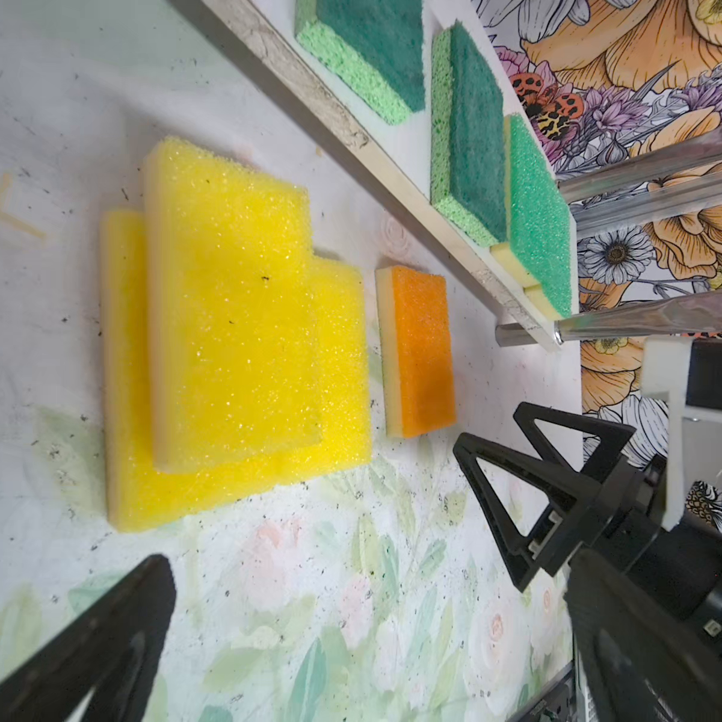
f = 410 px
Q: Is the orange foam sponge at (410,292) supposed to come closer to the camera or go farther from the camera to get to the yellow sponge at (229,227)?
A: Closer.
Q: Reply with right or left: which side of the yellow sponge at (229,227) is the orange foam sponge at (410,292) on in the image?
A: Right.
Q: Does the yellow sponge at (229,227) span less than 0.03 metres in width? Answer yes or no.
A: No.
